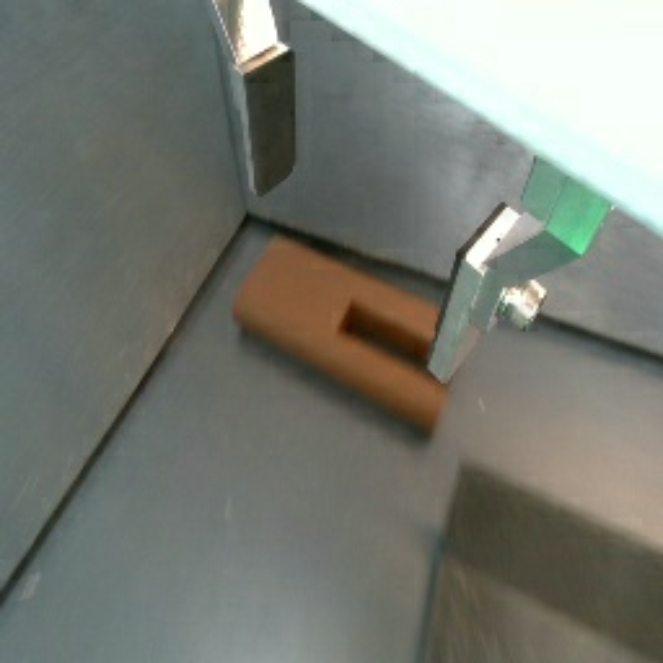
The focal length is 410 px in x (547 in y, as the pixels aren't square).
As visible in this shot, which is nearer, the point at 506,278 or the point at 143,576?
the point at 506,278

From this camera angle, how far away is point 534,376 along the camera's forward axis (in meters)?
0.272

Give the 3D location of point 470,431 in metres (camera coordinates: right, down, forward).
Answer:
(0.092, 0.046, 0.255)

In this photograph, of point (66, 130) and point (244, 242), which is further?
point (244, 242)

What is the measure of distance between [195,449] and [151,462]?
0.027 m

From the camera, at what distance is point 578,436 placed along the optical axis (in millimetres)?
250

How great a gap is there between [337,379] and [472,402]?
0.089 metres

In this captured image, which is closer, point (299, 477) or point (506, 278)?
point (506, 278)

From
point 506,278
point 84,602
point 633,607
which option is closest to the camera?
point 506,278

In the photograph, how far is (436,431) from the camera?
25.6 cm

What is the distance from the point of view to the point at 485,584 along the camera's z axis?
0.205 metres

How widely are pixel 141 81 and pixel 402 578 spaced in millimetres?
309

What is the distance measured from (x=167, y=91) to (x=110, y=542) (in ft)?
0.804

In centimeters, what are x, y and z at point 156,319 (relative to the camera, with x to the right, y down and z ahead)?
(-11.9, -0.8, 28.7)

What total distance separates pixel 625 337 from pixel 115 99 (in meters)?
0.374

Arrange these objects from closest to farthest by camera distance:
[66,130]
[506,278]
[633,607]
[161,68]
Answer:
[506,278]
[633,607]
[66,130]
[161,68]

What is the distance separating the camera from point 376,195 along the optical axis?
0.316 metres

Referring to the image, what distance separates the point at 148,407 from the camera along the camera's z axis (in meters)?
0.272

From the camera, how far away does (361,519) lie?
9.09 inches

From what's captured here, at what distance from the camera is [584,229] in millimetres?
93

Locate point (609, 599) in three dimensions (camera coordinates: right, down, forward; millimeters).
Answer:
(134, 93, 189)

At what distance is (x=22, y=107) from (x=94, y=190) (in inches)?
1.98

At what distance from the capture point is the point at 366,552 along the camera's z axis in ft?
0.729
